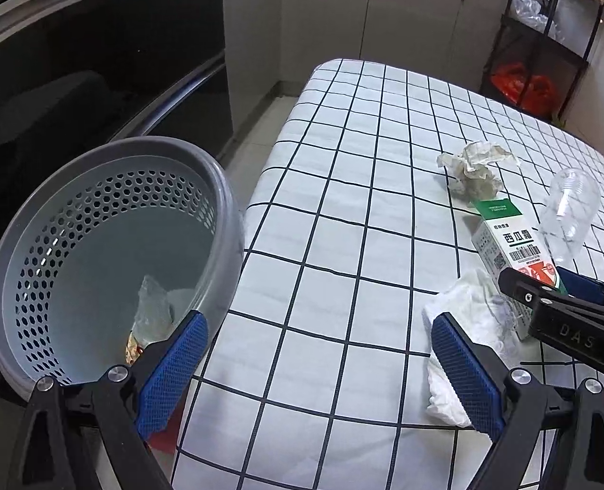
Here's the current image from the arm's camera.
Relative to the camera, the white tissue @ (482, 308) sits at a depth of 0.18 metres.
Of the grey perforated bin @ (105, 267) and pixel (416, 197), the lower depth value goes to pixel (416, 197).
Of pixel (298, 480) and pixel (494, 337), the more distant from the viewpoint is pixel (494, 337).
